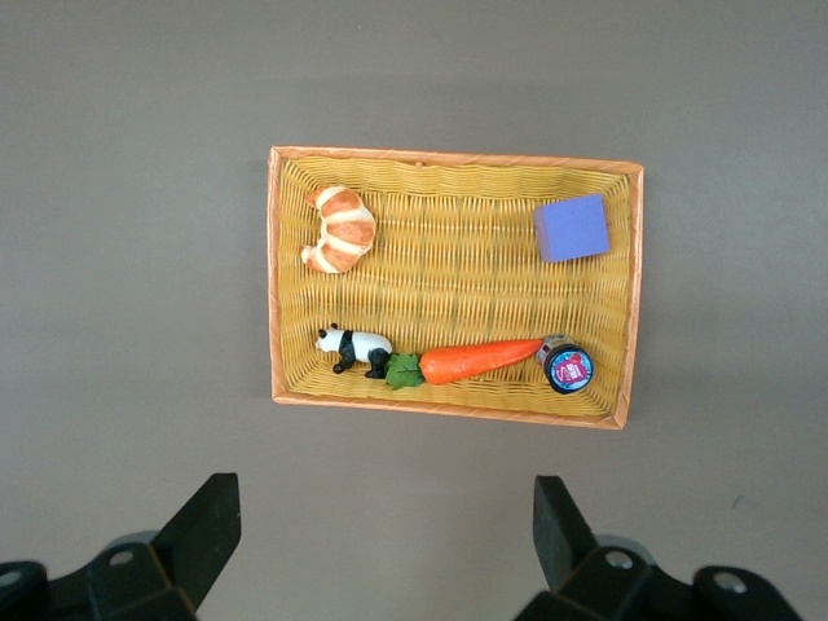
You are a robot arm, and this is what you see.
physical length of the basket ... 15.7 inches.
